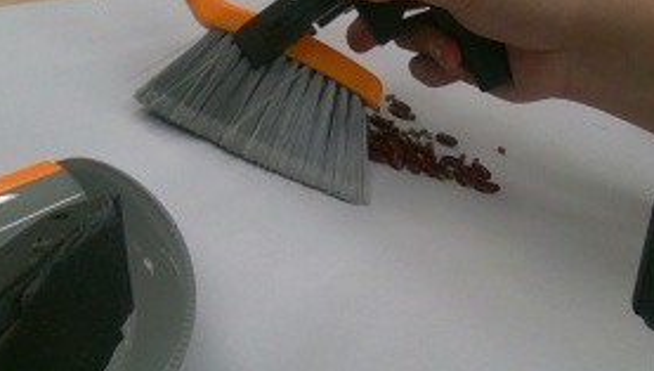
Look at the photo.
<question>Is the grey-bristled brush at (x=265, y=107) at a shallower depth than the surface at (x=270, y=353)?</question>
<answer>no</answer>
